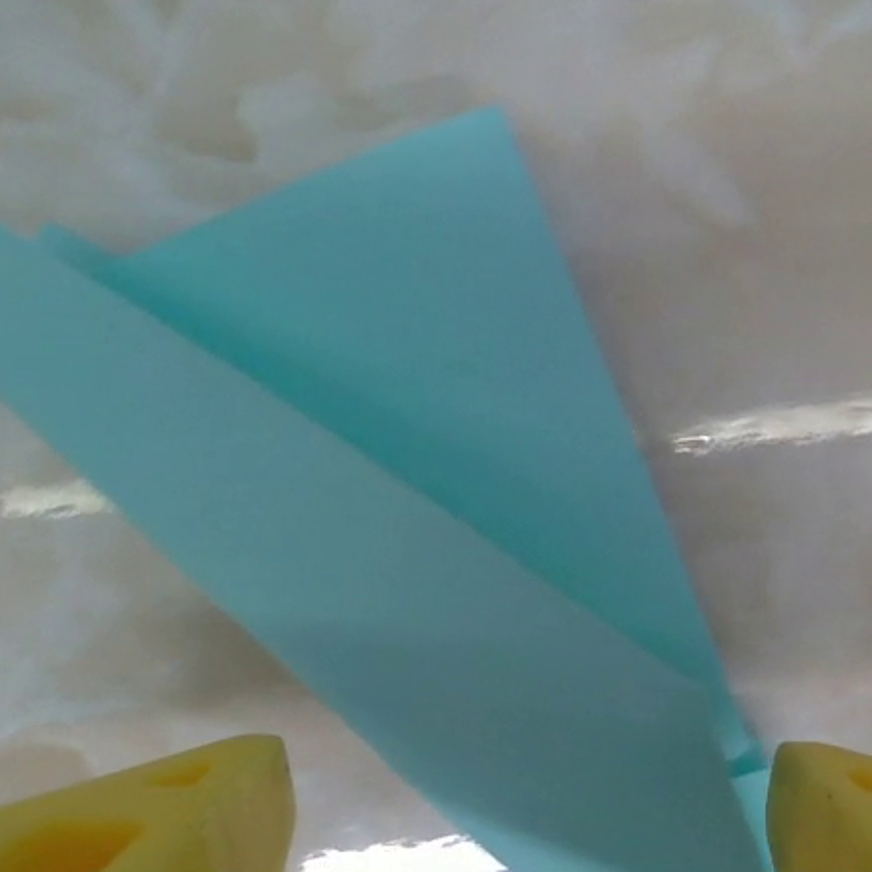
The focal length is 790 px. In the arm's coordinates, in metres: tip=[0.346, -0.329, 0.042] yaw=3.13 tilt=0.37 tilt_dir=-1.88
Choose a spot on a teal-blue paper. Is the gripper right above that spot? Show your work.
Teal-blue paper: at (553, 738)
Spot straight below the gripper: (516, 716)
Offset right in the picture ≈ 0.005 m
Offset up in the picture ≈ -0.003 m
Picture right, in the arm's axes = (cos(yaw), sin(yaw)) = (cos(3.13), sin(3.13)) = (-1.000, 0.012)
Picture up, in the arm's axes = (-sin(yaw), cos(yaw)) = (-0.012, -1.000)
Move = offset right × picture right + offset up × picture up = 0.005 × (-1.000, 0.012) + (-0.003) × (-0.012, -1.000) = (-0.005, 0.003) m
Target = tip + move = (0.346, -0.329) + (-0.005, 0.003) = (0.341, -0.326) m
Distance to move = √((-0.005)² + 0.003²) = 0.006 m
Lined up (within 0.02 m)? 0.006 < 0.02, so yes
